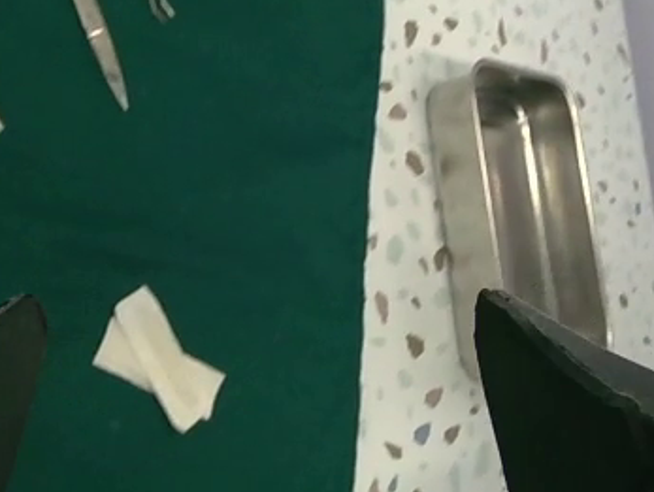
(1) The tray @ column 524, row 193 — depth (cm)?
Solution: 63.3
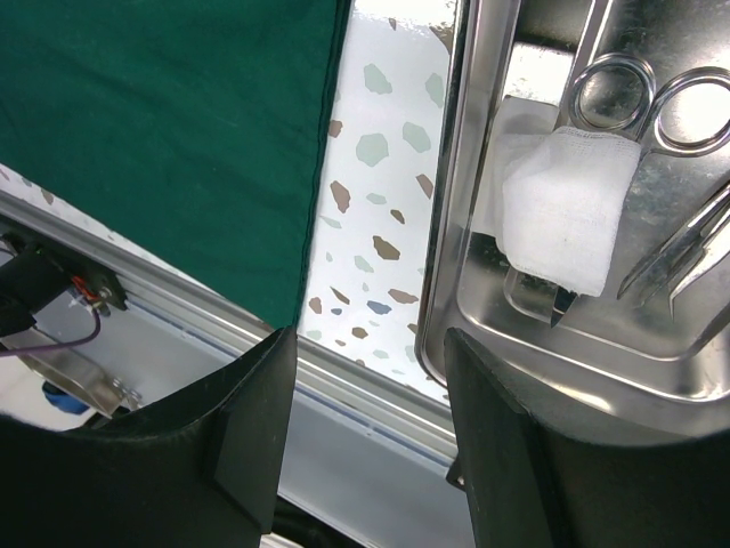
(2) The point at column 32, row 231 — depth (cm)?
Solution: 52.0
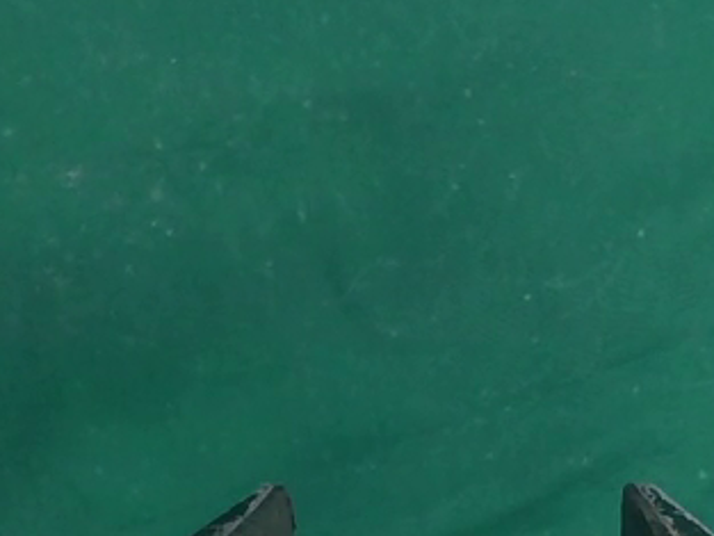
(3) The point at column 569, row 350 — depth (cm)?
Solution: 27.4
